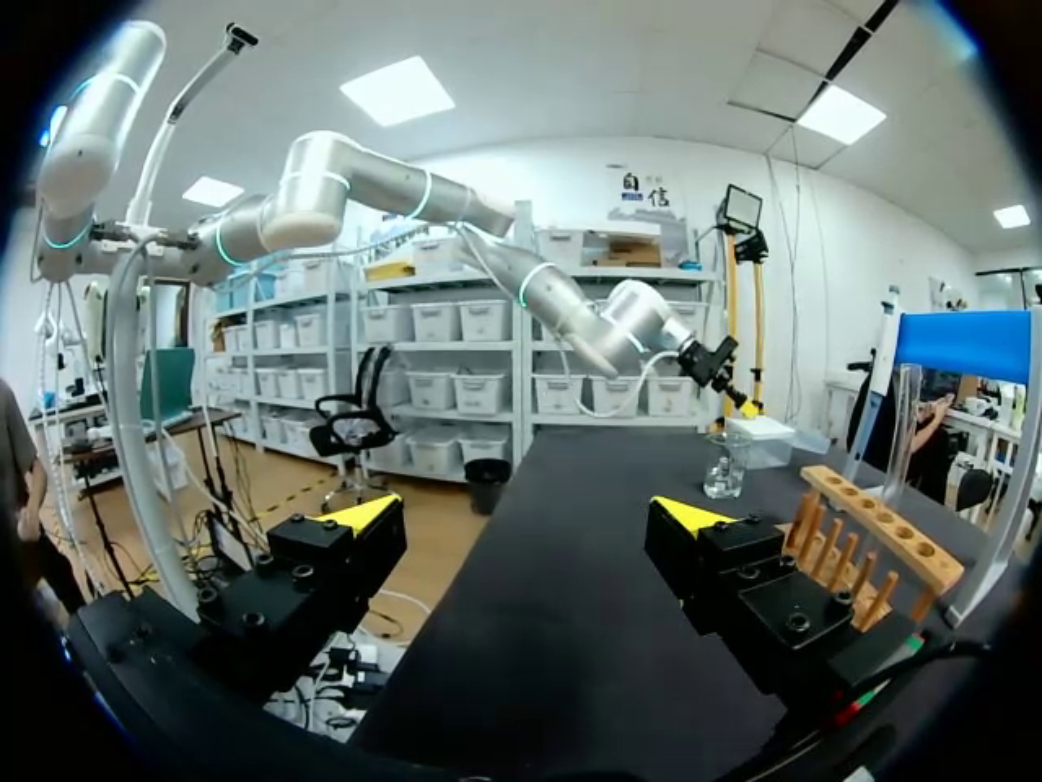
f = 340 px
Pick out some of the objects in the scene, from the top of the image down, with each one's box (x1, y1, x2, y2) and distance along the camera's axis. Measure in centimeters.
- white box: [412, 238, 462, 277], 198.7 cm
- white storage bin: [459, 300, 511, 342], 197.1 cm
- white storage bin: [412, 303, 461, 342], 202.9 cm
- white storage bin: [363, 305, 414, 344], 202.6 cm
- white storage bin: [254, 319, 280, 350], 235.5 cm
- white storage bin: [278, 323, 298, 350], 230.5 cm
- black office chair: [309, 345, 397, 513], 156.1 cm
- white storage bin: [256, 368, 278, 398], 239.9 cm
- white storage bin: [277, 368, 301, 399], 231.9 cm
- white storage bin: [298, 368, 331, 401], 224.8 cm
- white box: [407, 371, 454, 411], 204.7 cm
- white storage bin: [453, 373, 506, 415], 194.7 cm
- white box: [532, 375, 586, 415], 193.3 cm
- white storage bin: [593, 376, 640, 417], 184.1 cm
- white storage bin: [648, 378, 695, 417], 182.9 cm
- white box: [725, 415, 796, 469], 47.7 cm
- white storage bin: [458, 427, 510, 464], 208.4 cm
- white storage bin: [407, 428, 461, 476], 205.9 cm
- black trash bin: [464, 459, 511, 515], 186.1 cm

